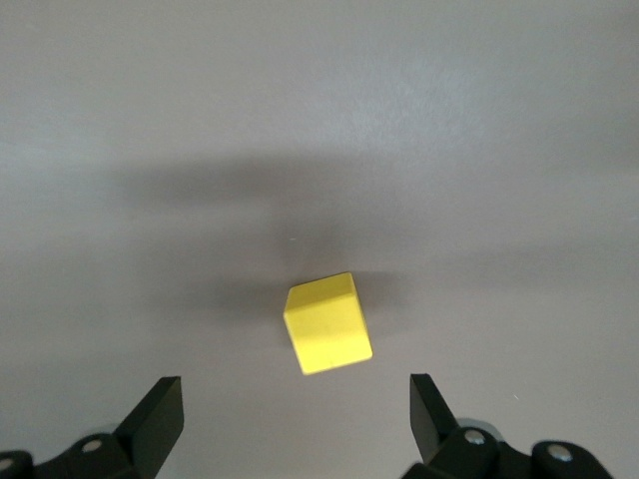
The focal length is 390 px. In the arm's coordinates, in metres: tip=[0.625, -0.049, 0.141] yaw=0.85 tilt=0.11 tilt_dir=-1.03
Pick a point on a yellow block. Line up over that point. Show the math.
Yellow block: at (322, 311)
Where the gripper would land: (308, 304)
Offset right in the picture ~ 0.010 m
Offset up in the picture ~ -0.003 m
Picture right, in the arm's axes = (cos(yaw), sin(yaw)) = (cos(0.85), sin(0.85)) = (0.660, 0.751)
Picture up, in the arm's axes = (-sin(yaw), cos(yaw)) = (-0.751, 0.660)
Move = offset right * picture right + offset up * picture up = 0.010 * (0.660, 0.751) + (-0.003) * (-0.751, 0.660) = (0.009, 0.006) m
Target = tip + move = (0.625, -0.049) + (0.009, 0.006) = (0.634, -0.043) m
Distance to move = sqrt(0.009**2 + 0.006**2) = 0.011 m
Lined up before the move (within 0.02 m)? 0.011 < 0.02, so yes
